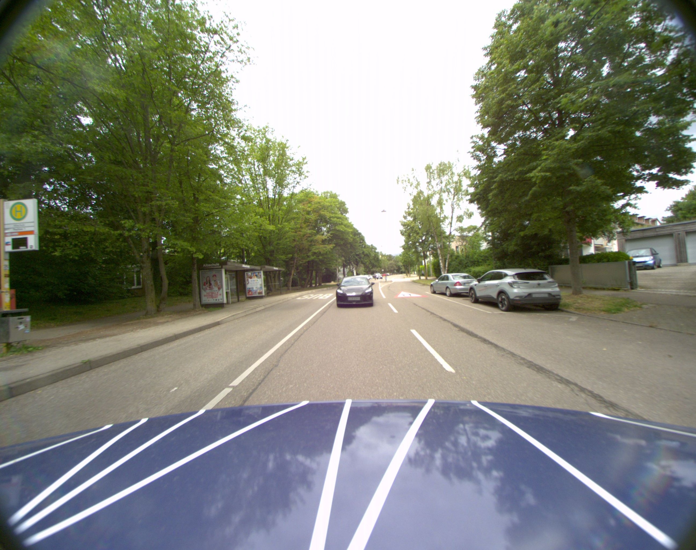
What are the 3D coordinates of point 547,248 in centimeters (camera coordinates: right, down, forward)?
(1320, -199, 1632)

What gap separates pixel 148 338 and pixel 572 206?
13.0m

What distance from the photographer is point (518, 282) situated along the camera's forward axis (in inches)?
331

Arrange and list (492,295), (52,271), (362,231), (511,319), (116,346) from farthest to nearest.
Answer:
(362,231) > (52,271) > (492,295) > (511,319) > (116,346)

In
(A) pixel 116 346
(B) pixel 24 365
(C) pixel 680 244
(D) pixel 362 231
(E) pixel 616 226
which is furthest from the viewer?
(D) pixel 362 231

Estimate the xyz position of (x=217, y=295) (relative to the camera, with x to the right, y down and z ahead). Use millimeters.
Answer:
(-7609, 1026, 14083)

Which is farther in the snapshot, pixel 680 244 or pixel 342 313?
pixel 680 244

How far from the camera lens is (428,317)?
919 centimetres

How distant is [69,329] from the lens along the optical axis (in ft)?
31.9

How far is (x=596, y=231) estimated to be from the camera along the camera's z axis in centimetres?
1452

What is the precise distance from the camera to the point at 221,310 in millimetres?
13182

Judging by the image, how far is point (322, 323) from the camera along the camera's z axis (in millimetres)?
8812

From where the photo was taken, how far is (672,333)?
584 cm

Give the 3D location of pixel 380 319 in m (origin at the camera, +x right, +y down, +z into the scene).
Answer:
(1.16, 1.56, 9.22)

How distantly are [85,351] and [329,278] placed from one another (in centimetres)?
6206

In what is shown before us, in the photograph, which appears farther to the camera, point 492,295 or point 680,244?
point 680,244

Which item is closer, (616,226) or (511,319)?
(511,319)

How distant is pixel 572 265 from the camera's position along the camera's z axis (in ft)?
30.8

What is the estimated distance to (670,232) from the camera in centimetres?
1773

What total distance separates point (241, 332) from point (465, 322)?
7288mm

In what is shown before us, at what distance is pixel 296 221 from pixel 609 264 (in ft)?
79.6

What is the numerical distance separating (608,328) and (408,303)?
26.0 ft

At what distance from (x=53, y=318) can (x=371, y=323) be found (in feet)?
48.6
